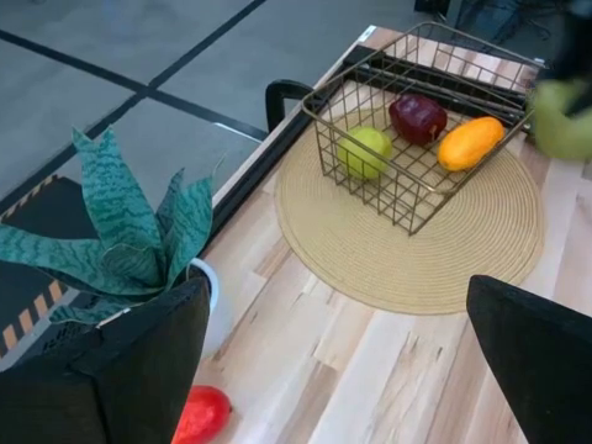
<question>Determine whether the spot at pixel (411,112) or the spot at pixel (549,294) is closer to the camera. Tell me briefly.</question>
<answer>The spot at pixel (549,294) is nearer the lens.</answer>
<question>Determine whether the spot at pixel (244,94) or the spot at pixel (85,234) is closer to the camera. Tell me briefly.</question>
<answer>The spot at pixel (85,234) is nearer the lens.</answer>
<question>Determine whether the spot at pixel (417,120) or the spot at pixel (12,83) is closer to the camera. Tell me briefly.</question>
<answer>The spot at pixel (417,120) is nearer the lens.</answer>
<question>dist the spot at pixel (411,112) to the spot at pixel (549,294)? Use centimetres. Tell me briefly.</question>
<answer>Somewhere around 30 centimetres.</answer>
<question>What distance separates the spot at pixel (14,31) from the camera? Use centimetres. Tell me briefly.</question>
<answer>That's 272 centimetres.</answer>
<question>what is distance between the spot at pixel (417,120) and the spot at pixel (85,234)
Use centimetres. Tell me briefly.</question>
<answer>Looks like 144 centimetres.</answer>
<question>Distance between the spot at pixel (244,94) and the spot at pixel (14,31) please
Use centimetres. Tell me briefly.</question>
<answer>Roughly 180 centimetres.</answer>
